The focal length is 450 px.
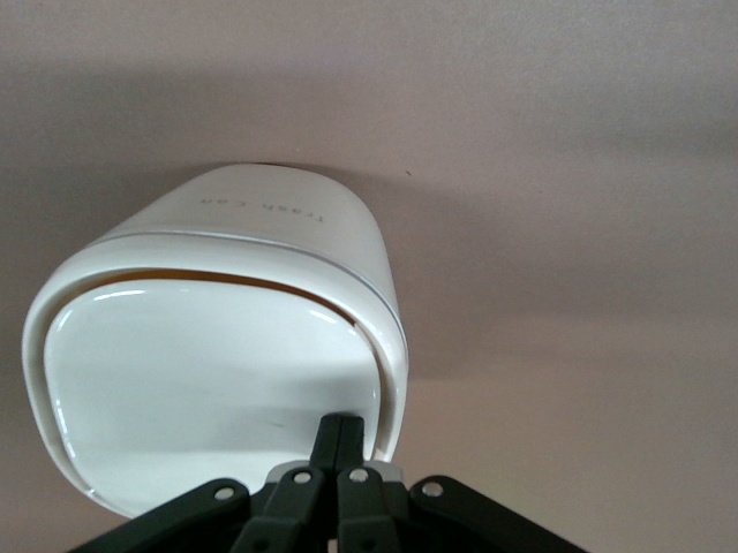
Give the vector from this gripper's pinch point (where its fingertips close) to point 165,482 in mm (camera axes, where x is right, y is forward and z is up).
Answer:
(-69, 12, -24)

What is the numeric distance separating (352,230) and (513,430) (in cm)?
24.5

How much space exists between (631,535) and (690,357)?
0.689 feet

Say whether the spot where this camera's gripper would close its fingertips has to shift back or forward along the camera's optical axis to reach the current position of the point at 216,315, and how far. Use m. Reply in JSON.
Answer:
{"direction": "back", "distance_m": 0.022}

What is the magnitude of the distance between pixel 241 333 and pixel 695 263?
0.949 feet

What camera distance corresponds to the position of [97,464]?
0.161 m

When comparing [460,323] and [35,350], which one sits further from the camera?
[460,323]

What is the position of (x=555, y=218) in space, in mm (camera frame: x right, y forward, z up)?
(109, 266, 36)

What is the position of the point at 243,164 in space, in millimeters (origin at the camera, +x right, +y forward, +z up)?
(-71, 243, 62)

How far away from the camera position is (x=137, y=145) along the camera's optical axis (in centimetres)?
24.1

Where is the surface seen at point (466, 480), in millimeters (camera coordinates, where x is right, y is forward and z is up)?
(78, 374, -173)

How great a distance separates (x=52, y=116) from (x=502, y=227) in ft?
0.840

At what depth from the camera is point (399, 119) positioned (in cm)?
23.8

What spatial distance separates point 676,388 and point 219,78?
0.375m

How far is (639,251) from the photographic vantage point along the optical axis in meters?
0.278

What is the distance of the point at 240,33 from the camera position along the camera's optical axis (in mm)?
217

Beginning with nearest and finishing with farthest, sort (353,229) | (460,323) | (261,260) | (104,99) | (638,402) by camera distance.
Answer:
(261,260) < (353,229) < (104,99) < (460,323) < (638,402)

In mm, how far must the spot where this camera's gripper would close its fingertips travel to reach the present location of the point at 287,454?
25

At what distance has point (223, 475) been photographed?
0.544 ft

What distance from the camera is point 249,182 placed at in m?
0.199

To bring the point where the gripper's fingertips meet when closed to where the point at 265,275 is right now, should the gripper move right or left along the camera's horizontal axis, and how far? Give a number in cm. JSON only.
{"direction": "left", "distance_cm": 2.2}

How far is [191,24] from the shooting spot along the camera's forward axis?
215 millimetres

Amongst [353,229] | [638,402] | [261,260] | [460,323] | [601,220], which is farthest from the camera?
[638,402]

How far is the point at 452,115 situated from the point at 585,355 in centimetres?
19.5

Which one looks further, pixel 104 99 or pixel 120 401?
pixel 104 99

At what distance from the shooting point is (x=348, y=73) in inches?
8.92
